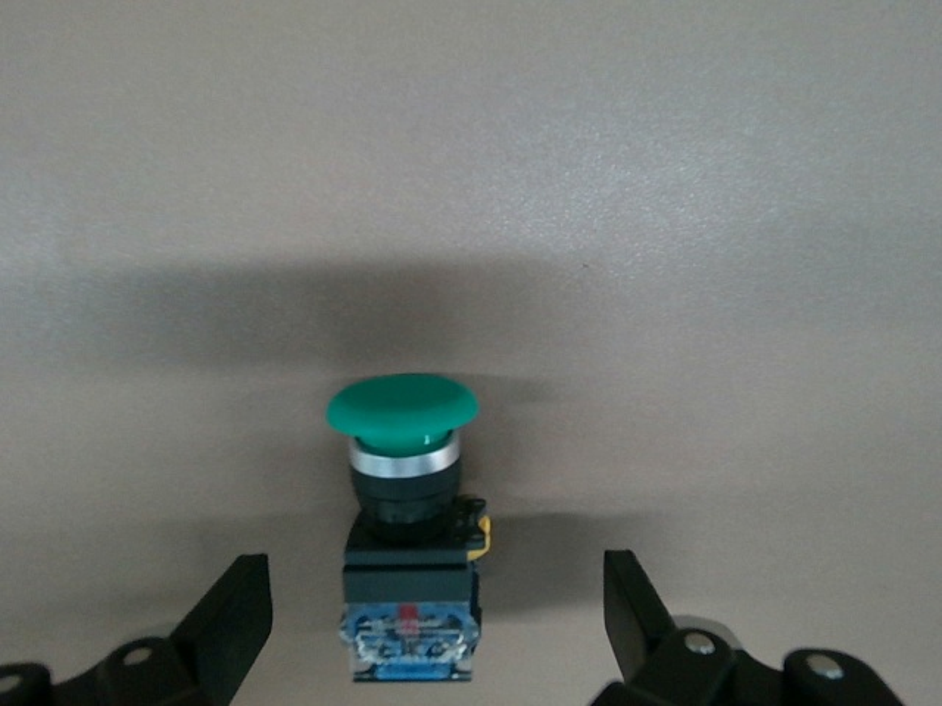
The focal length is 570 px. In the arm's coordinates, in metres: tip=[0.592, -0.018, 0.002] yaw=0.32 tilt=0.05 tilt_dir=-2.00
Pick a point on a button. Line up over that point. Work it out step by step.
Button: at (405, 515)
Where the gripper would land: (437, 562)
Error right in the picture ≈ -0.004 m
Error up in the picture ≈ 0.025 m
Picture right, in the arm's axes = (cos(yaw), sin(yaw)) = (cos(0.32), sin(0.32)) = (0.949, 0.315)
Picture up, in the arm's axes = (-sin(yaw), cos(yaw)) = (-0.315, 0.949)
Move = error right · picture right + error up · picture up = -0.004 · (0.949, 0.315) + 0.025 · (-0.315, 0.949) = (-0.012, 0.022) m
Goal = tip + move = (0.592, -0.018) + (-0.012, 0.022) = (0.580, 0.004) m
Length of the move = √((-0.012)² + 0.022²) = 0.025 m
Already lined up (within 0.02 m)? 0.025 ≥ 0.02, so no
